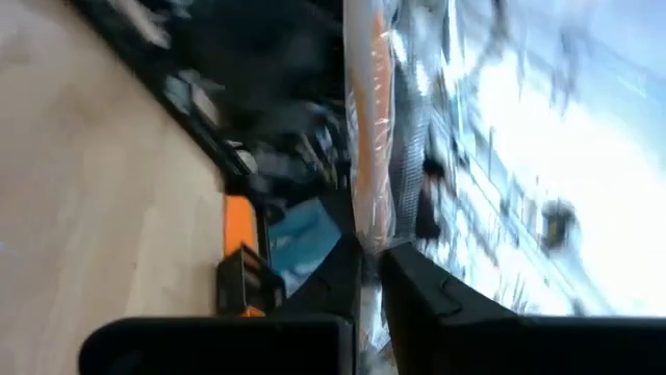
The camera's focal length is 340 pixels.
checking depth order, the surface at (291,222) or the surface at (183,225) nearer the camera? surface at (183,225)
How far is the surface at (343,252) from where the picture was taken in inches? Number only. 3.5
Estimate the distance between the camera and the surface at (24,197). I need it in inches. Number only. 11.0
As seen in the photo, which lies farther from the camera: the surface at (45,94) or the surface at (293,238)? surface at (293,238)
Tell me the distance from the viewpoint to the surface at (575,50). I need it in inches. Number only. 111.9
